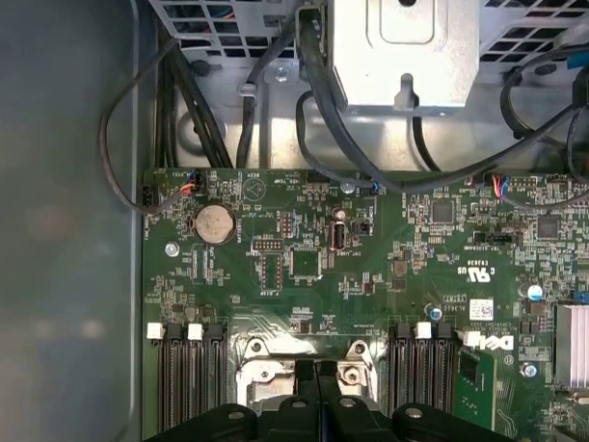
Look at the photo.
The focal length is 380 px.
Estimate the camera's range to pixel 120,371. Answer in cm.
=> 18.8 centimetres
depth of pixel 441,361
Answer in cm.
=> 20.2 centimetres
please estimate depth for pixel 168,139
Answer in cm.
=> 22.1 centimetres
